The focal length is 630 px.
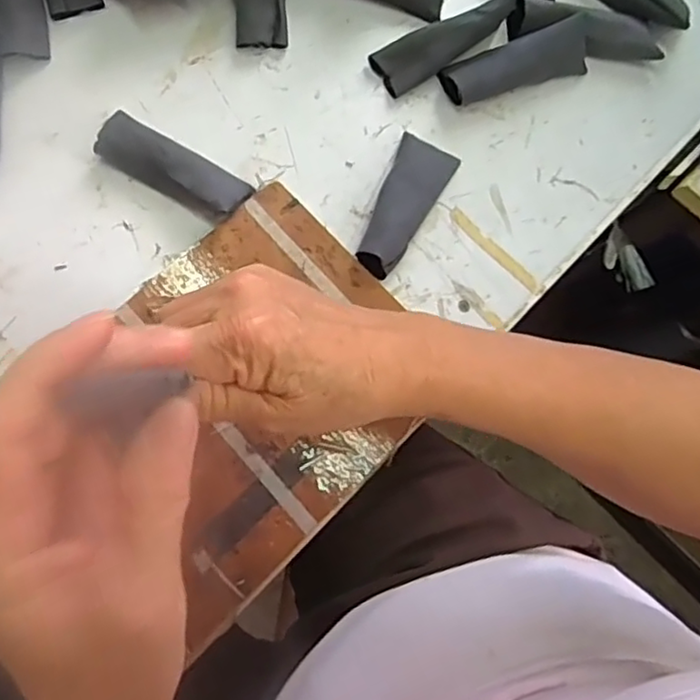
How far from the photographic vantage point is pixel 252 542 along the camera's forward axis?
1.233ft

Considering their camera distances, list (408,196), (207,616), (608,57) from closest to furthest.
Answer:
(207,616)
(408,196)
(608,57)

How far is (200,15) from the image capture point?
0.432 metres

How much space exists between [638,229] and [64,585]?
0.804 metres

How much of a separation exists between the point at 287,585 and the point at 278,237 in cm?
27.9

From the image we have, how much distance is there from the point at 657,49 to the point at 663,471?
1.098 ft

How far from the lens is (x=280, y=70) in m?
0.437

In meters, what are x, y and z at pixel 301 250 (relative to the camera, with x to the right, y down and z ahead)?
(-0.033, -0.067, 0.407)

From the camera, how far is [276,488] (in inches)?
15.00

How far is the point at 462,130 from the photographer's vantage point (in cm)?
45.2

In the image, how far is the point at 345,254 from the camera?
1.349ft

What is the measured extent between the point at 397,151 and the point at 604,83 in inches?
6.66

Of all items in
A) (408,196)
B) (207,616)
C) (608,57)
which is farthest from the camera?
(608,57)

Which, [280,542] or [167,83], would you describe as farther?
[167,83]

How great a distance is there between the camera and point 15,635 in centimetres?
16.1

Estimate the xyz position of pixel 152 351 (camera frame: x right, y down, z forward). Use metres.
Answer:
(-0.057, 0.000, 0.173)

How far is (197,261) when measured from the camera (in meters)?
0.396

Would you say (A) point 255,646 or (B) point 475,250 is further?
(A) point 255,646

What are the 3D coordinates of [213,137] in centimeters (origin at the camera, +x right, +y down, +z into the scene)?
(-9.7, -15.1, 42.0)

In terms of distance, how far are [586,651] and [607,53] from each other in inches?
15.47

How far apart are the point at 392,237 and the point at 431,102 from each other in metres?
0.126

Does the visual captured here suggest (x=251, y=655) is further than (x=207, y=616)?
Yes

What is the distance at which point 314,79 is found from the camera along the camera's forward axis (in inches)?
17.39
